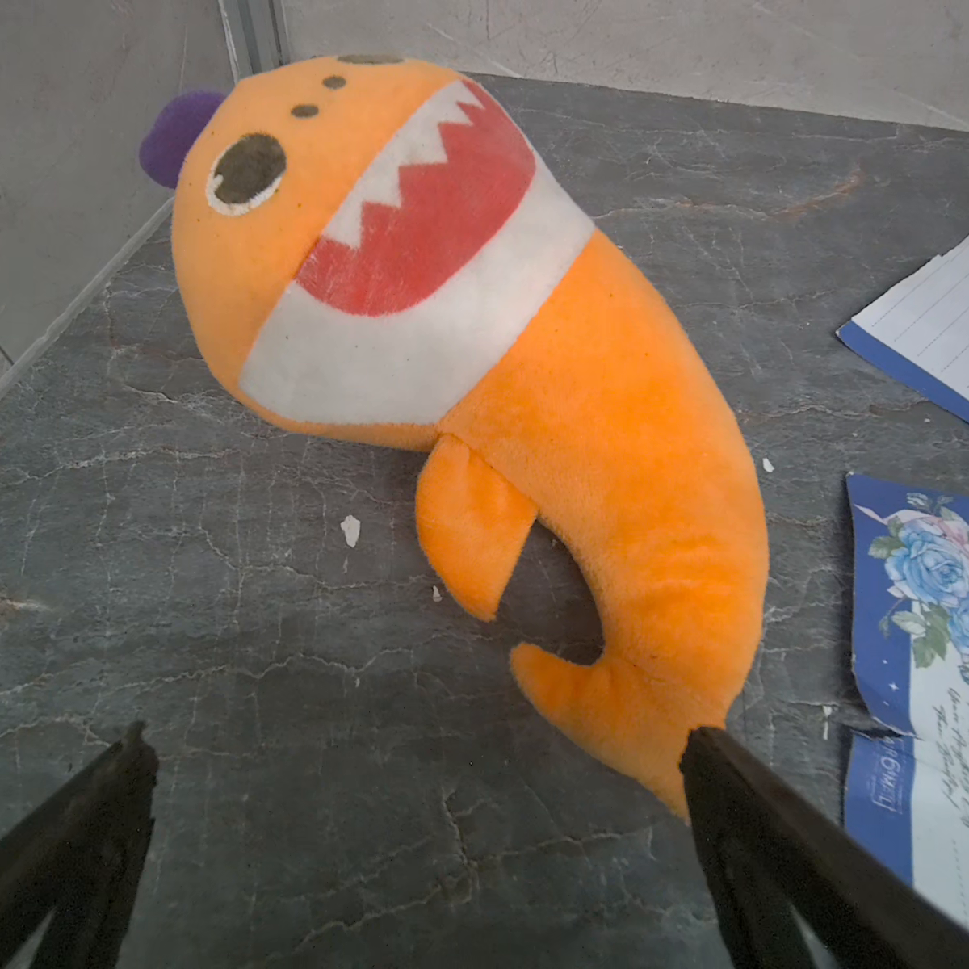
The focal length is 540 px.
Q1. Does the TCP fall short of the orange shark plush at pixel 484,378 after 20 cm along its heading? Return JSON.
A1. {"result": false}

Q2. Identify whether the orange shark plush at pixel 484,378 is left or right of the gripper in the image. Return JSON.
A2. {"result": "right"}

